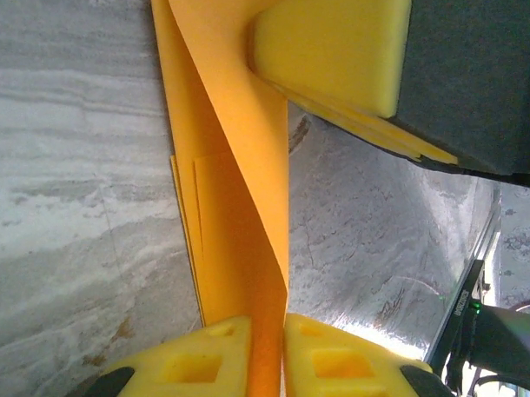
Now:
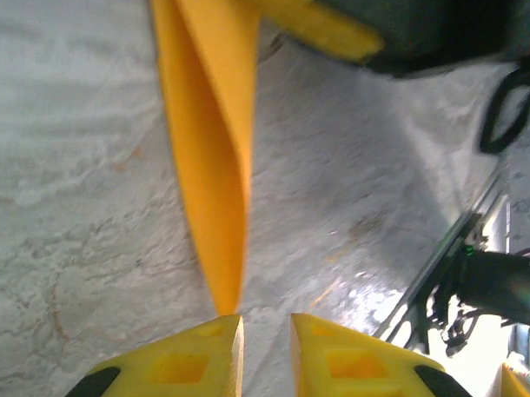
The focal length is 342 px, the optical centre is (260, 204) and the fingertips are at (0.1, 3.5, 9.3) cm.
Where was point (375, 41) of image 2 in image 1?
[449, 158]
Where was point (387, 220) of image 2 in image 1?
[406, 297]
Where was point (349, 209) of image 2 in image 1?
[372, 300]
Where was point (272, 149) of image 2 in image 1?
[298, 258]
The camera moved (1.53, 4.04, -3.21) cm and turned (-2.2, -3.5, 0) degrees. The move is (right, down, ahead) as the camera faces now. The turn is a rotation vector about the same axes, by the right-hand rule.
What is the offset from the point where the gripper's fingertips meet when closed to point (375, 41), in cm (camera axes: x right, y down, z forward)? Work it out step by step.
Same point in image 1: (449, 158)
Lens distortion: small
With the camera's turn undone = (449, 158) rotated by (2.2, 3.5, 0) degrees = (479, 143)
Disparity in x = 479 − 375 = 104 px
Pixels from centre = 479 − 260 = 219 px
Depth = (focal length × move right − pixels from centre × move ahead) ÷ disparity = (342 × 1.53 − 219 × (-3.21)) ÷ 104 = (523.26 − (-702.99)) ÷ 104 = 1226.25 ÷ 104 = 11.8 cm
Right of the camera = (x − centre x) × depth ÷ focal length = (375 − 260) × 11.8 ÷ 342 = 4.0 cm
Down from the camera = (y − centre y) × depth ÷ focal length = (41 − 204) × 11.8 ÷ 342 = -5.6 cm
From the fingertips = (right, down, depth) − fingertips = (4.0, -5.6, 11.8) − (0.1, 3.5, 9.3) = (3.9, -9.1, 2.5) cm
Between the fingers? no
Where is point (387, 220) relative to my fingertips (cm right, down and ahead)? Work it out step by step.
Same point in image 1: (406, 297)
Lens distortion: small
With the camera's turn undone = (406, 297) rotated by (2.2, 3.5, 0) degrees = (430, 285)
Disparity in y = 285 − 220 = 65 px
Pixels from centre = 285 − 204 = 81 px
Depth = (focal length × move down − pixels from centre × move ahead) ÷ disparity = (342 × 4.04 − 81 × (-3.21)) ÷ 65 = (1381.68 − (-260.01)) ÷ 65 = 1641.69 ÷ 65 = 25.3 cm
Right of the camera = (x − centre x) × depth ÷ focal length = (387 − 260) × 25.3 ÷ 342 = 9.4 cm
Down from the camera = (y − centre y) × depth ÷ focal length = (220 − 204) × 25.3 ÷ 342 = 1.2 cm
From the fingertips = (right, down, depth) − fingertips = (9.4, 1.2, 25.3) − (0.1, 3.5, 9.3) = (9.3, -2.3, 16.0) cm
Between the fingers? no
